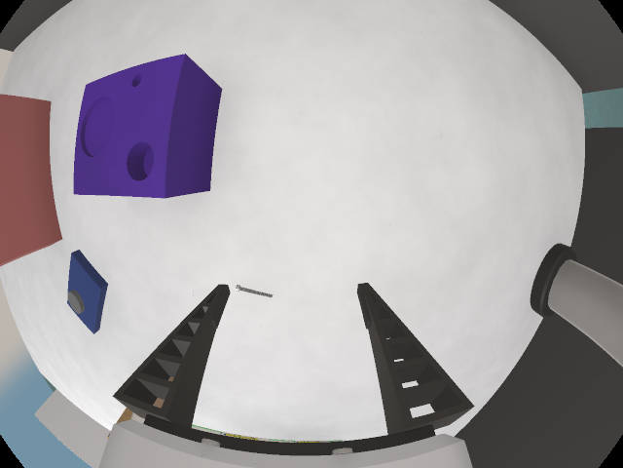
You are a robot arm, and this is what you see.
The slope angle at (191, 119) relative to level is 90 degrees.
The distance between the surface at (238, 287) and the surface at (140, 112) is 128 mm.
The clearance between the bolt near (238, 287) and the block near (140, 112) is 69 mm.
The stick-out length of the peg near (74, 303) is 6 mm.
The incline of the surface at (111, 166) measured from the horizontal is 0 degrees.
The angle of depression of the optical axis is 77 degrees.
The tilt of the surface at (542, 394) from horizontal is 90 degrees.
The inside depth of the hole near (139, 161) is 15 mm.
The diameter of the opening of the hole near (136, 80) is 7 mm.
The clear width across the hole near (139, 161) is 19 mm.
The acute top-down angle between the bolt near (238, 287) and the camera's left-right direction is 13 degrees.
